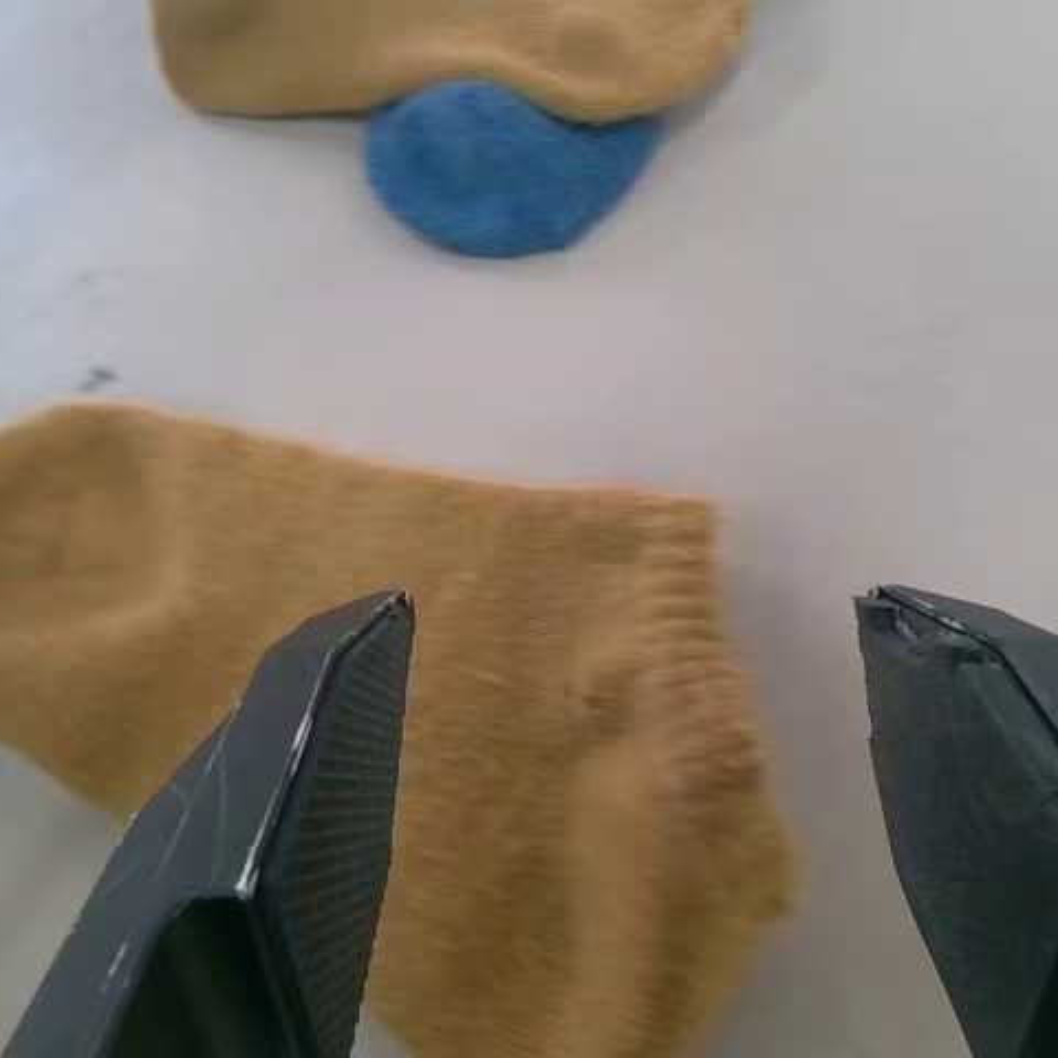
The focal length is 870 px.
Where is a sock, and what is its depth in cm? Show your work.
Pixel: (488, 175)
Edge pixels: (367, 146), (620, 198)
Span in the image = √((620 - 367)² + (198 - 146)²) = 258 px
Actual span ≈ 6.5 cm
Depth = focal length × actual span / span in the image = 870 × 6.5 / 258 = 21.9 cm
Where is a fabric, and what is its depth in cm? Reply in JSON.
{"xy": [596, 60], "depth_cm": 21.1}
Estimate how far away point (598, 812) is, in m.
0.120
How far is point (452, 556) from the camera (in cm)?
14.5
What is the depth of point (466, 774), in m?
0.126
